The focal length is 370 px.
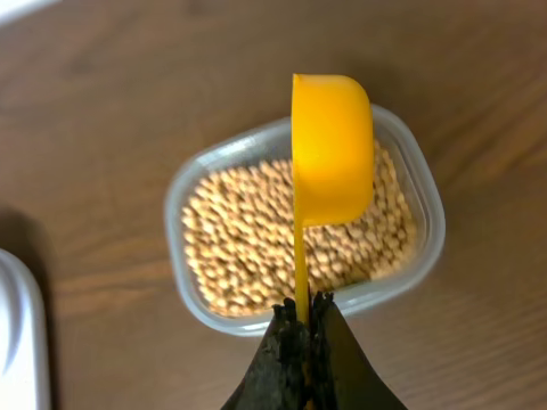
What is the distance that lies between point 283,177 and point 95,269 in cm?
19.0

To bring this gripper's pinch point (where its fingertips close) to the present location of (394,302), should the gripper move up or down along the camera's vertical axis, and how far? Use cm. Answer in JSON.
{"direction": "down", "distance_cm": 3.5}

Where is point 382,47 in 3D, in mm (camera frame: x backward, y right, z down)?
(-312, 94, -136)

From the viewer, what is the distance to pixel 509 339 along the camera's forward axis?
0.769 feet

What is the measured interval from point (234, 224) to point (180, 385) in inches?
5.45

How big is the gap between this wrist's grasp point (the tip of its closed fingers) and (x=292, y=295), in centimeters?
12.9

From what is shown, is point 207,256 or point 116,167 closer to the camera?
point 207,256

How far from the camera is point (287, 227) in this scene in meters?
0.235

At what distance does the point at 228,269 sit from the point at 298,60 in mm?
202

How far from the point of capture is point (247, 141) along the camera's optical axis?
23.7 centimetres

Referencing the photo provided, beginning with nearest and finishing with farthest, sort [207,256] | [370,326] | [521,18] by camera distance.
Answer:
[207,256]
[370,326]
[521,18]

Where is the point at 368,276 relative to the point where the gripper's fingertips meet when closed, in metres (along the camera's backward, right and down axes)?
(-0.132, 0.054, 0.010)

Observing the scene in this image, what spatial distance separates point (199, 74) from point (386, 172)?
207 millimetres

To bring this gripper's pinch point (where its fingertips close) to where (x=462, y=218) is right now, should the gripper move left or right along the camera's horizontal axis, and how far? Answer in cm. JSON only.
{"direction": "right", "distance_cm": 13.2}

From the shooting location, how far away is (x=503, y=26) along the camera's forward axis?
0.294m

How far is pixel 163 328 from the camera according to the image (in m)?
0.294

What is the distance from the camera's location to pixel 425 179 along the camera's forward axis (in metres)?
0.206

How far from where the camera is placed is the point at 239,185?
239 mm

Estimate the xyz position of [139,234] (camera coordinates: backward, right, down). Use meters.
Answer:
(-0.321, -0.113, 0.025)

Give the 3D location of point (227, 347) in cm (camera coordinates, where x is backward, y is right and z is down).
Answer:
(-27.9, -3.4, 10.7)

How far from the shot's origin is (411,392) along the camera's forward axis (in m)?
0.241

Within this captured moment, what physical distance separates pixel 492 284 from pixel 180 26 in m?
0.358

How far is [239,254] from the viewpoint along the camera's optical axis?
230 mm

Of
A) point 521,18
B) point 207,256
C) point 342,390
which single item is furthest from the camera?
point 521,18

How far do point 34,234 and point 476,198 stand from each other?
1.234 feet

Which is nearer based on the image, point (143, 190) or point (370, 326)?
point (370, 326)

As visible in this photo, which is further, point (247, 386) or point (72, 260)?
point (72, 260)
